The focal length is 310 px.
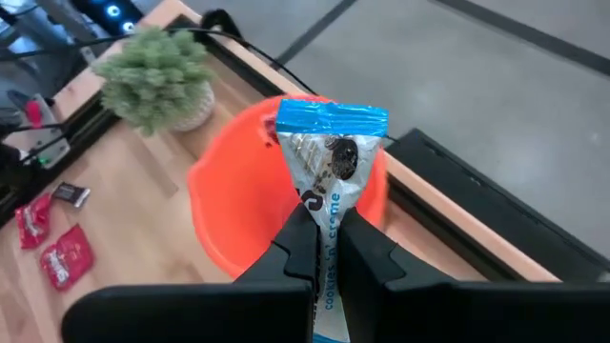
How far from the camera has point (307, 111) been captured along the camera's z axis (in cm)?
9.4

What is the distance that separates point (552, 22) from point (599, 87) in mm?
356

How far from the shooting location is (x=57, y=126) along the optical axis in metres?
0.529

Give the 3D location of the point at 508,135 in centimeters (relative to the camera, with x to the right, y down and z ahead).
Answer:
(78.1, -12.8, 116.6)

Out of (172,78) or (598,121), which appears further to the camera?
(598,121)

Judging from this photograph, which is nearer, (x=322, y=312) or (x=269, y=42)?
(x=322, y=312)

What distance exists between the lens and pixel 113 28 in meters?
1.796

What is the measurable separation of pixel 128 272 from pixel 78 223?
0.135m

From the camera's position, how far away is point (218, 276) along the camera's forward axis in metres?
0.378

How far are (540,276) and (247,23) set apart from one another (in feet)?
6.148

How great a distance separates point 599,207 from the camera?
1.002 metres

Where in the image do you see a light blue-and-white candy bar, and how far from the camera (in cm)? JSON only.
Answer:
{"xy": [328, 156], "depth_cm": 9.1}

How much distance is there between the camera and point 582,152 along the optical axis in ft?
3.535

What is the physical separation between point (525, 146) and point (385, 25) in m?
0.850

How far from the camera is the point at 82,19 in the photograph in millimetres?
1460

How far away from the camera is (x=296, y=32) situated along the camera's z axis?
1.663 meters

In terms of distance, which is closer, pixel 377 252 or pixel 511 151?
pixel 377 252

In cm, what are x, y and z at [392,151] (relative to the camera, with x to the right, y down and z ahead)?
(21.7, -4.3, 75.3)
